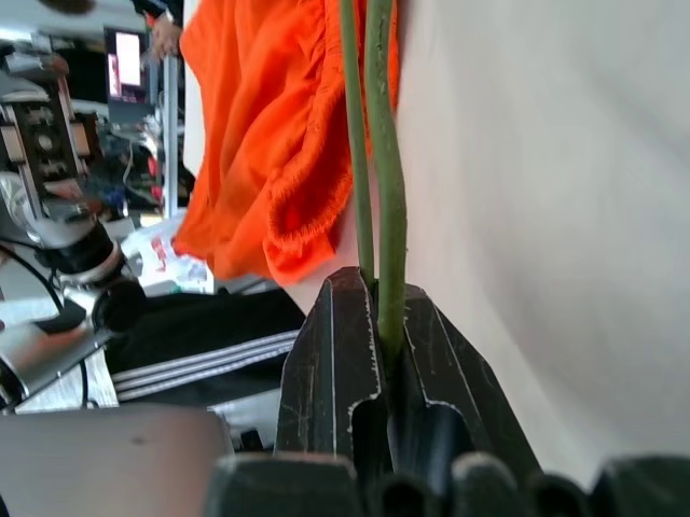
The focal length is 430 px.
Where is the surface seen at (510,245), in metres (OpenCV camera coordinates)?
(0.053, -0.004, 0.133)

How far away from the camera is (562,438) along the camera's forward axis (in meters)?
0.12

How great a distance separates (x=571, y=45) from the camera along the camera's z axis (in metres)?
0.11

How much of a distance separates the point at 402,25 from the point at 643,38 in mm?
104

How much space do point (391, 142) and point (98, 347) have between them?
0.45 m

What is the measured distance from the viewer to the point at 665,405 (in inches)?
3.77

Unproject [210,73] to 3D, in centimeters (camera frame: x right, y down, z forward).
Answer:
(-10.6, -15.2, 35.0)

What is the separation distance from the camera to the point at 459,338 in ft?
0.23

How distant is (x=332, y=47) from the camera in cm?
18.5

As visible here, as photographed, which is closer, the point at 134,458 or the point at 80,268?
the point at 134,458

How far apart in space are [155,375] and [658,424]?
886 mm

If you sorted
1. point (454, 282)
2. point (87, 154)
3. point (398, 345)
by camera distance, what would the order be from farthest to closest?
point (87, 154) → point (454, 282) → point (398, 345)

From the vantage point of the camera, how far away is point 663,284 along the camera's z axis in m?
0.10

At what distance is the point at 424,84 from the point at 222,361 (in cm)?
81.2

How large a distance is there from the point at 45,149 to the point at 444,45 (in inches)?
9.58

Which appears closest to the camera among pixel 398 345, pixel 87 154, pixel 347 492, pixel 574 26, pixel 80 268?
pixel 347 492

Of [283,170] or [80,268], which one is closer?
[283,170]

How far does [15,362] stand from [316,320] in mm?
414

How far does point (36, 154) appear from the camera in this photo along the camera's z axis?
261 millimetres

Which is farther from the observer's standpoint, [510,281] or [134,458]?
[134,458]

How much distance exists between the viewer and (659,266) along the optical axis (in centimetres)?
9.7

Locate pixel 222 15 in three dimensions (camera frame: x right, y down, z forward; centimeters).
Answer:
(-8.8, -18.3, 32.0)

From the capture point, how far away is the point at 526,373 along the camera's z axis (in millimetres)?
128
